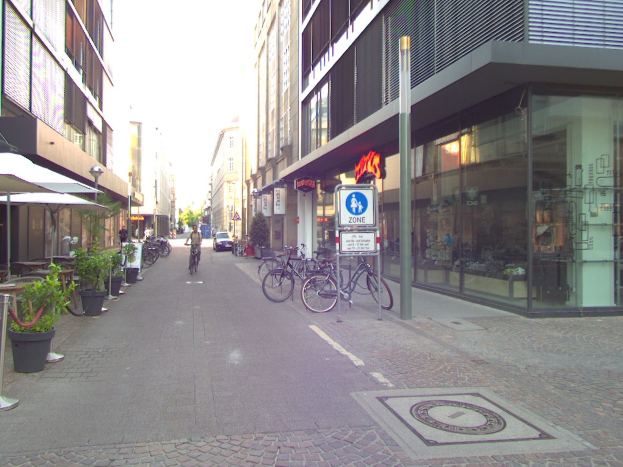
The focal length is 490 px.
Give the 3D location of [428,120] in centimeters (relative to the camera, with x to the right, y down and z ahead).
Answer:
(259, -249, 1118)

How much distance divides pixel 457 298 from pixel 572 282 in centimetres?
212

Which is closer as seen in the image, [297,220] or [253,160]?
[297,220]

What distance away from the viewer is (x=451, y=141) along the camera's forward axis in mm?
13379

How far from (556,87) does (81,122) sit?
21311 mm

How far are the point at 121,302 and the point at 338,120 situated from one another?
35.1ft

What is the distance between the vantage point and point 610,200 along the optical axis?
9.19 metres

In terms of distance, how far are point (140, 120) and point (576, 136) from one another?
66373 mm

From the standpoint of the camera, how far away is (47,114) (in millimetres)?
17818

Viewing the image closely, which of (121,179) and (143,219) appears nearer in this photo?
(121,179)

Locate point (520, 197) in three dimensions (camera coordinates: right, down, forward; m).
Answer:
(9.86, -1.69, 24.19)

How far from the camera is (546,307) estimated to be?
331 inches

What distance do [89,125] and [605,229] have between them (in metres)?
24.8

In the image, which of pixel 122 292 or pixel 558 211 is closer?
pixel 558 211

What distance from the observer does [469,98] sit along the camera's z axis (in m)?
9.42

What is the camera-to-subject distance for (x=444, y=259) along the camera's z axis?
13.2 metres

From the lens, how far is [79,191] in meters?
9.91

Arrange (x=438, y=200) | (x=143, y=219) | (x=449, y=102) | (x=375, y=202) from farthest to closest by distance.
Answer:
(x=143, y=219)
(x=438, y=200)
(x=449, y=102)
(x=375, y=202)

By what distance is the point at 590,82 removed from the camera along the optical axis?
28.1ft

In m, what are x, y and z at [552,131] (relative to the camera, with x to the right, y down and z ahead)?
(4.84, -2.02, 10.32)

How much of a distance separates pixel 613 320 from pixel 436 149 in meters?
7.00

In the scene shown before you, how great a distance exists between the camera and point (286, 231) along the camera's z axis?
87.5ft

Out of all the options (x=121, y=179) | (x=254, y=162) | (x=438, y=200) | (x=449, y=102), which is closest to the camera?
(x=449, y=102)
